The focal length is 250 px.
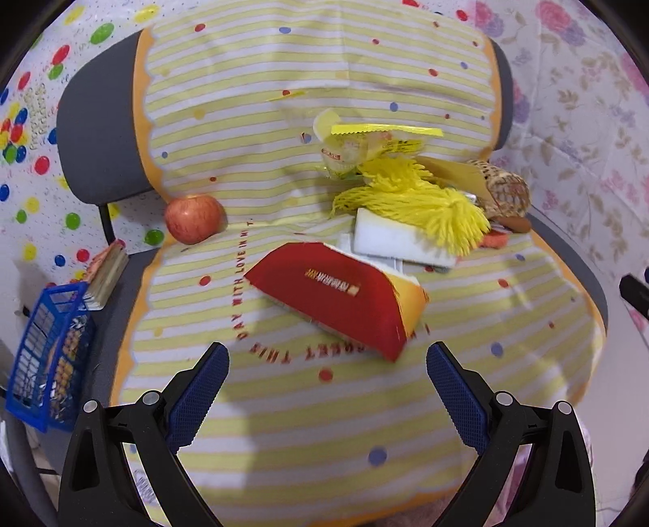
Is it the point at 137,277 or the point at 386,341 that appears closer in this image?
the point at 386,341

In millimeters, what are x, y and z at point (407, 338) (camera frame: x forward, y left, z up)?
(180, -62, -48)

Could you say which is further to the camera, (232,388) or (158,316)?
(158,316)

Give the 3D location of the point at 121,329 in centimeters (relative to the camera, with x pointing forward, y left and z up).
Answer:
(20.4, 22.8, -6.0)

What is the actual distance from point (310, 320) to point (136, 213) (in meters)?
0.487

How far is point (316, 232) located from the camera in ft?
1.007

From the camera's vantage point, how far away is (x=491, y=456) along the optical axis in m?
0.040

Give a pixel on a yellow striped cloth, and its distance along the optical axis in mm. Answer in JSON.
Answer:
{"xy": [308, 425], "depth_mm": 144}

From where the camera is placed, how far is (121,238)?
1.408 ft

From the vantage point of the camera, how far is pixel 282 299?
0.206 meters

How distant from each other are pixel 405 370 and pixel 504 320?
126 millimetres

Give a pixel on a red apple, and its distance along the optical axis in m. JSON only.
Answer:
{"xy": [194, 219], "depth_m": 0.283}

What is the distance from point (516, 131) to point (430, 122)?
1.305 ft

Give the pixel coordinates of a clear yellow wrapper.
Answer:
[365,146]

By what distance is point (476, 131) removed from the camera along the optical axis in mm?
323

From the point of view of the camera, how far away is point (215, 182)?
30.6 cm

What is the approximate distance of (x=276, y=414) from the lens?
0.493 ft

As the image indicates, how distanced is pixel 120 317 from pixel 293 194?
0.945ft

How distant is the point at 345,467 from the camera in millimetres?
126

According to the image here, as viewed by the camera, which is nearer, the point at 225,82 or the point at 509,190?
the point at 225,82

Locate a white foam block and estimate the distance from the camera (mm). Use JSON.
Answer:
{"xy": [389, 239], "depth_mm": 219}

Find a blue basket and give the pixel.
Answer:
(45,356)
